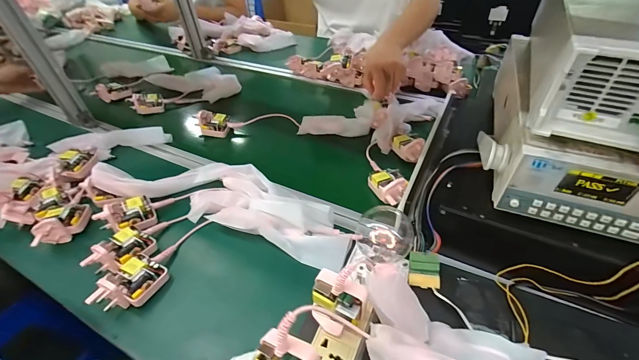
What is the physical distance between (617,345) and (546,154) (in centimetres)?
24.7

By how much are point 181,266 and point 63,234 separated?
20.9 centimetres

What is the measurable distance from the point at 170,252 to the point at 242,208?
13.1cm

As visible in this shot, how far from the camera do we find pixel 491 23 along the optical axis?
2304 mm

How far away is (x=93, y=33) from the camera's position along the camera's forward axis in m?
1.395

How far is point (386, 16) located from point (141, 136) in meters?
0.883

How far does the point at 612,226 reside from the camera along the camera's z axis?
336 mm

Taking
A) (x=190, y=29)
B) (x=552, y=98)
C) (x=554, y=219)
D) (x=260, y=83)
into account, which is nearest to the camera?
(x=552, y=98)

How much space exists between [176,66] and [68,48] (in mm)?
597

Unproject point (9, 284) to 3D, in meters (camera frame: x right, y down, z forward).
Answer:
(-0.724, 0.243, 0.719)

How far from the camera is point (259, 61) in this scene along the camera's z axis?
3.953ft

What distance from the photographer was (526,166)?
1.084 feet

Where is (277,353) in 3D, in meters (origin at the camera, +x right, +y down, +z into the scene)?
(-0.038, 0.157, 0.279)

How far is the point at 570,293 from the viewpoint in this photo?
1.272 ft

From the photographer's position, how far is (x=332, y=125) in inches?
28.33

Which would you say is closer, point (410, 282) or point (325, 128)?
point (410, 282)

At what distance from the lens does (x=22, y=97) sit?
905mm

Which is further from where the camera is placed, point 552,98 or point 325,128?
point 325,128

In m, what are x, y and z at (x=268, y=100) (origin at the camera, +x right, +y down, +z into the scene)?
(-0.274, -0.422, 1.644)

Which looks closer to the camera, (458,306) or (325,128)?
(458,306)

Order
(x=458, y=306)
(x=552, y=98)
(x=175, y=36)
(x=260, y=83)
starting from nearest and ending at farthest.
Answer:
1. (x=552, y=98)
2. (x=458, y=306)
3. (x=175, y=36)
4. (x=260, y=83)

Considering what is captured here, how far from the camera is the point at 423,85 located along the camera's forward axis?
2.702 ft

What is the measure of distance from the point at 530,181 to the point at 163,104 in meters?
0.861
